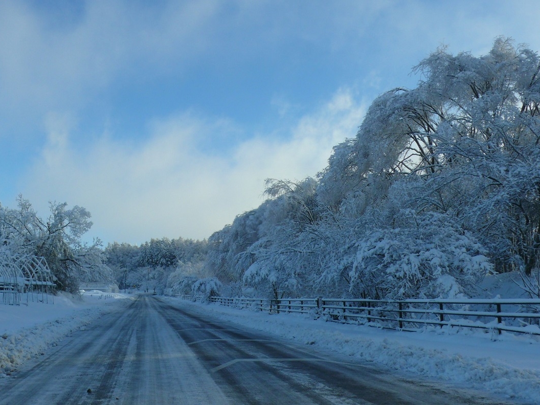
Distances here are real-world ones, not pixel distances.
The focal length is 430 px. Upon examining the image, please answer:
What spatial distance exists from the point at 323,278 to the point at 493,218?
7.49m

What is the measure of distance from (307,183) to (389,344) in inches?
1016

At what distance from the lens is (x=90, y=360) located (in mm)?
9928

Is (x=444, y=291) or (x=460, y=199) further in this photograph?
(x=460, y=199)

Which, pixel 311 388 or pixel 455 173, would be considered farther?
pixel 455 173

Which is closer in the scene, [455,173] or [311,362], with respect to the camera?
[311,362]

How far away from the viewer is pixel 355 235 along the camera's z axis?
19.4 meters

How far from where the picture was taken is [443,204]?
66.6 ft

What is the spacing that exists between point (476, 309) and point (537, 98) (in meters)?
10.7

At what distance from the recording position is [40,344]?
12.1m

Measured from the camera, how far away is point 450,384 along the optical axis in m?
7.39

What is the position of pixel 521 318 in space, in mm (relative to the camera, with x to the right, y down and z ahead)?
(9642, 4458, 16574)

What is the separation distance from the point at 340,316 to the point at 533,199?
979cm

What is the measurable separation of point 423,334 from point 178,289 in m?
62.9

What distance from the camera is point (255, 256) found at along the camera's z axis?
32.9m

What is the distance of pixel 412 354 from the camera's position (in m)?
9.75

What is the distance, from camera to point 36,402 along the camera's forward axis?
20.0 ft

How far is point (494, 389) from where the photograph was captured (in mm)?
6884

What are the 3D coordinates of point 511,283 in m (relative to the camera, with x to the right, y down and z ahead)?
(10.65, 3.55, 19.07)

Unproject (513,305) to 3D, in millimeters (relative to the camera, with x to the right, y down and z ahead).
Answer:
(10407, 4415, 18523)

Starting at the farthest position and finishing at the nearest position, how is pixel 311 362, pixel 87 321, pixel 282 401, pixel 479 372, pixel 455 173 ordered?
pixel 87 321, pixel 455 173, pixel 311 362, pixel 479 372, pixel 282 401

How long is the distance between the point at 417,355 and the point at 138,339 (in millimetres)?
9276

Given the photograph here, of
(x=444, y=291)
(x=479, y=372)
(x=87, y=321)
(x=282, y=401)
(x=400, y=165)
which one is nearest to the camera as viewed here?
(x=282, y=401)
